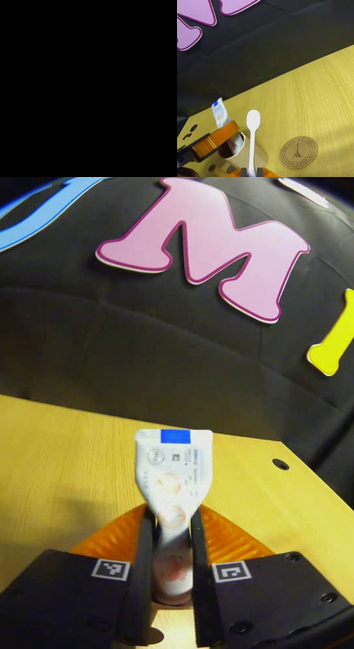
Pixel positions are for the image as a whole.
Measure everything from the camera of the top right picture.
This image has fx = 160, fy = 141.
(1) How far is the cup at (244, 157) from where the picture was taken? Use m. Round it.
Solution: 0.28 m
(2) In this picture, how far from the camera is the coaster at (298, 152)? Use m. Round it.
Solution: 0.31 m
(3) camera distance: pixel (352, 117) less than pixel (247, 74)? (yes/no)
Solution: yes
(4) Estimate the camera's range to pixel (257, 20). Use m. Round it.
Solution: 0.46 m
